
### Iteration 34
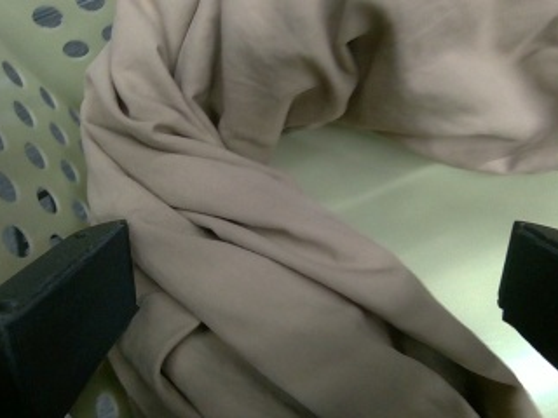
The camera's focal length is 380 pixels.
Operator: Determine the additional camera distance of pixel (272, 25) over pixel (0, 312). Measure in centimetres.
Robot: 3.5 centimetres
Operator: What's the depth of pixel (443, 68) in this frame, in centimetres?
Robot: 9.5 centimetres

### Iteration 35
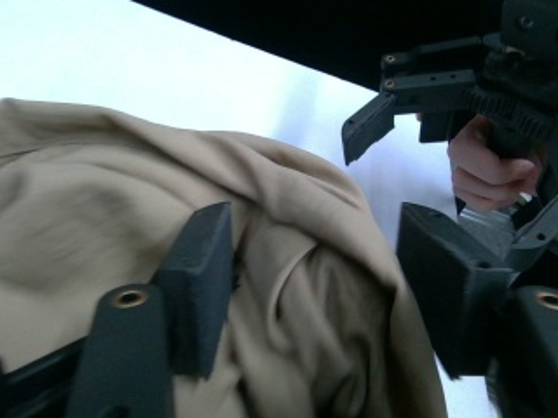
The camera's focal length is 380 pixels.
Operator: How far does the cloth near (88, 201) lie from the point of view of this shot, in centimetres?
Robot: 14.6 centimetres
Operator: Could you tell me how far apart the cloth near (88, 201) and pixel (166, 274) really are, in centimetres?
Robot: 9.0 centimetres
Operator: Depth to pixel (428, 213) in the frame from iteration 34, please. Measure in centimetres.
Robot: 15.7 centimetres
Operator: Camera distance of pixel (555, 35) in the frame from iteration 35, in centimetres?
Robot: 16.8 centimetres
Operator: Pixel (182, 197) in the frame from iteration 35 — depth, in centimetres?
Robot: 15.0 centimetres
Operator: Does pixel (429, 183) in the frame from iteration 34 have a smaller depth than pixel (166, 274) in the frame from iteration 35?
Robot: No
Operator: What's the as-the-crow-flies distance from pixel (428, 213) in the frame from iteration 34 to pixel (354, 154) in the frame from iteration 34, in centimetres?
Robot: 3.9 centimetres
